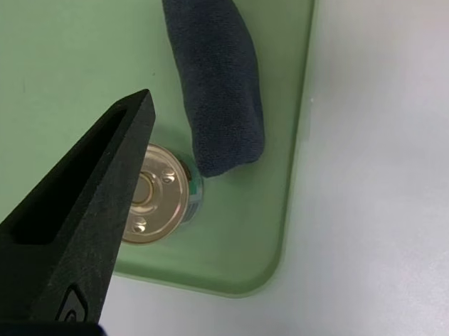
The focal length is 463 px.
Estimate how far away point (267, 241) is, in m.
0.32
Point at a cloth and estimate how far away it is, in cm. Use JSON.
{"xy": [215, 71], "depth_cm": 27.8}
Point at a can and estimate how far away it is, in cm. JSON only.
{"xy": [162, 199], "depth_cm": 29.5}
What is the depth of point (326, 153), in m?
0.32
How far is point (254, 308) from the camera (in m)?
0.32
